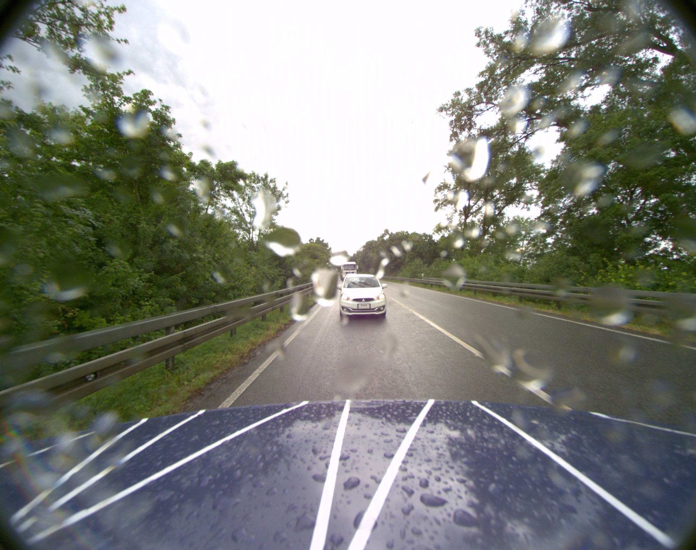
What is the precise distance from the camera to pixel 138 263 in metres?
6.25

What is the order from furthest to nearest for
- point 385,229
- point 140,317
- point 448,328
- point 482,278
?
1. point 385,229
2. point 482,278
3. point 448,328
4. point 140,317

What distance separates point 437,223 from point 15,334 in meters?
43.3

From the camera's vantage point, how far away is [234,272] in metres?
9.40

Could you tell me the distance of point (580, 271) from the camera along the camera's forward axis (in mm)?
10078

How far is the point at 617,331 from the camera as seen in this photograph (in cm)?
612

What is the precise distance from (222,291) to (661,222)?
53.8ft

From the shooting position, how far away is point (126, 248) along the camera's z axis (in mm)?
6383

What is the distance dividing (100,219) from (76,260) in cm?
122

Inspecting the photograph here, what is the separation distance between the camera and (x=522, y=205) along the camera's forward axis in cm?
3565

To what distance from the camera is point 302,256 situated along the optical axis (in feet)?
122

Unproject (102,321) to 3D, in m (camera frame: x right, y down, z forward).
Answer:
(-4.96, 0.87, 4.90)

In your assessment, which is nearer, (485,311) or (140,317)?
(140,317)

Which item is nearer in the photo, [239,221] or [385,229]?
[239,221]

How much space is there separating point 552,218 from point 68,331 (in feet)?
54.1

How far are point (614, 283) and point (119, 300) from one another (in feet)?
45.9

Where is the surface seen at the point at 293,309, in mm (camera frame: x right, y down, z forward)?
(-2353, 1338, 10296)

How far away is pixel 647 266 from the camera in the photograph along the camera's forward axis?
342 inches

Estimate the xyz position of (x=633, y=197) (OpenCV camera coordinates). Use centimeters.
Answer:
(1149, -324, 989)

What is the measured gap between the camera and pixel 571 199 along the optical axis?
10.5 meters

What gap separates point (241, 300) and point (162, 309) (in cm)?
366

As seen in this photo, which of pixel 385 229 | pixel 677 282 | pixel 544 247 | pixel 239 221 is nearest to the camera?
pixel 677 282

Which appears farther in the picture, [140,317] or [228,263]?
[228,263]
